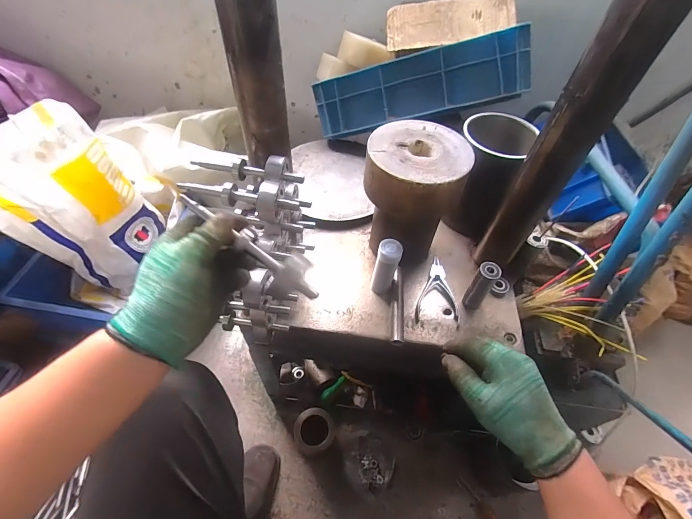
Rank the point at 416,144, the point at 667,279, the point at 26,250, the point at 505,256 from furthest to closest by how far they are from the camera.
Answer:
the point at 667,279 > the point at 26,250 > the point at 505,256 > the point at 416,144

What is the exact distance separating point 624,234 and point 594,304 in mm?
151

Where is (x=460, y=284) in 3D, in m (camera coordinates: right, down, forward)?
(0.203, 0.045, 0.602)

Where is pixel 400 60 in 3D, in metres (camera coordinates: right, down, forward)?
(0.110, -0.400, 0.682)

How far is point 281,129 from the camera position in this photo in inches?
18.71

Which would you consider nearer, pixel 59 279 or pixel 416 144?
pixel 416 144

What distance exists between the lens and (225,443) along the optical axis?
47.1cm

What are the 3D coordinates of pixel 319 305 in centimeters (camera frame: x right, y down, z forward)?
(-4.3, 7.7, 57.0)

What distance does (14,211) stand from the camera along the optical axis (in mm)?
642

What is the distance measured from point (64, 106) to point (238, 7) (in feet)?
1.676

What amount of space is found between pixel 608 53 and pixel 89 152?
0.818m

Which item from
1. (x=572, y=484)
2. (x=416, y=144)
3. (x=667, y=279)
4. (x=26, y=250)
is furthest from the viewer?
(x=667, y=279)

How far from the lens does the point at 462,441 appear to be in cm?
83.7

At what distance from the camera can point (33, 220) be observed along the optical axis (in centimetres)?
67.0

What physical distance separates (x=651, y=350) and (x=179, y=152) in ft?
4.984

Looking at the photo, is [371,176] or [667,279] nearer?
[371,176]

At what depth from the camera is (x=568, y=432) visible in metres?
0.336

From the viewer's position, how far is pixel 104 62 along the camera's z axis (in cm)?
102.0

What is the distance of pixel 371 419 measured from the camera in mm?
866

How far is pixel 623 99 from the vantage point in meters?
0.374

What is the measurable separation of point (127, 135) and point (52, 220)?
0.315m

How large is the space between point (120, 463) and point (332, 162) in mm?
632

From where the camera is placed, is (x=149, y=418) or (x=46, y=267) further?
(x=46, y=267)
